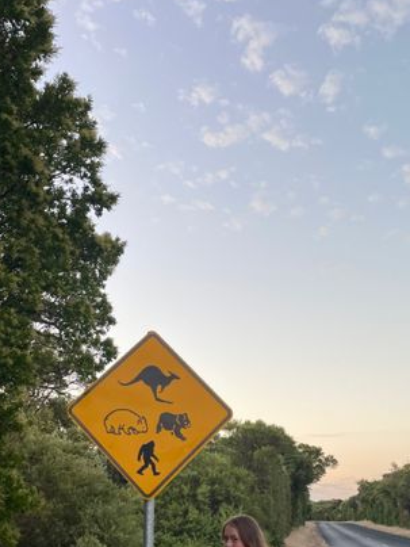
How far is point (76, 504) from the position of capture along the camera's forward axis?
11.7 metres

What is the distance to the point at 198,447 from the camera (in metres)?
5.33

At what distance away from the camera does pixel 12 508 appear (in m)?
6.41

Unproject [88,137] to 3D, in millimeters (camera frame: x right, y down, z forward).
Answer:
(-1791, -2083, 10446)

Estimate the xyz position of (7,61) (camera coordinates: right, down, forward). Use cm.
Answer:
(-242, -259, 833)

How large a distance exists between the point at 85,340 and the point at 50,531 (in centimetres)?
337

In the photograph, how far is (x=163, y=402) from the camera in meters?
5.34

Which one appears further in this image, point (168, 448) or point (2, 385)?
point (2, 385)

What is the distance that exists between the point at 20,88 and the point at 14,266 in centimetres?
231

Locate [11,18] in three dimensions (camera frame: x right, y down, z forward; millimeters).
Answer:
(-2336, -3069, 8235)

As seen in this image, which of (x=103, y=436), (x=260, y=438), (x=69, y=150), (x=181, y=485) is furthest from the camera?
(x=260, y=438)

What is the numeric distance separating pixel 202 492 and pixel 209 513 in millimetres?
619

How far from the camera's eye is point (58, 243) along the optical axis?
380 inches

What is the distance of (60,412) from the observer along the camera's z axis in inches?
650

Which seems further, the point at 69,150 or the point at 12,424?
the point at 69,150

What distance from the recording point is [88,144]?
10590 mm

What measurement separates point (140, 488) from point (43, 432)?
992cm

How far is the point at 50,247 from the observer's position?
9561mm

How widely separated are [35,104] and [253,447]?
32017 mm

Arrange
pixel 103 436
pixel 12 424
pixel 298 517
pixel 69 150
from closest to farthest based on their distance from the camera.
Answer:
pixel 103 436
pixel 12 424
pixel 69 150
pixel 298 517

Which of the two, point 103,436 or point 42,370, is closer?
point 103,436

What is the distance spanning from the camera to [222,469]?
19708 millimetres

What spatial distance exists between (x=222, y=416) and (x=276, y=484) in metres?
31.9
